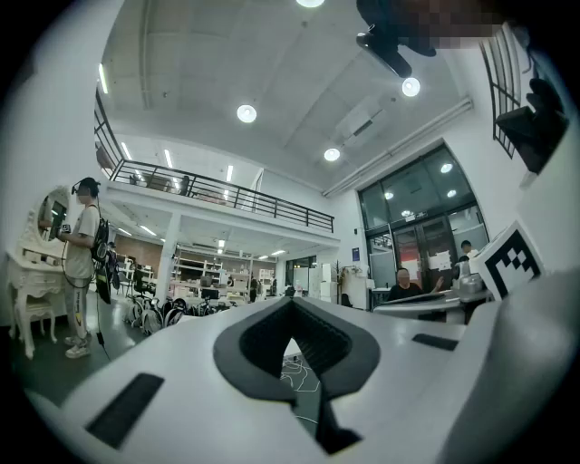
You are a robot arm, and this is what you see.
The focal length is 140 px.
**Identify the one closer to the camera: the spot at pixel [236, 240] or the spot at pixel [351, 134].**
the spot at pixel [351, 134]

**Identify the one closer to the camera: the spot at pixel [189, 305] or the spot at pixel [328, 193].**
the spot at pixel [189, 305]

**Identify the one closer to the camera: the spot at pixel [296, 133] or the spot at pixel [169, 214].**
the spot at pixel [169, 214]

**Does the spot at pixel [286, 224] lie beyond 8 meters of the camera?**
no

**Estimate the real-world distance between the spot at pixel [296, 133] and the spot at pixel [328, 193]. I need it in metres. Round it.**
around 2.7 meters

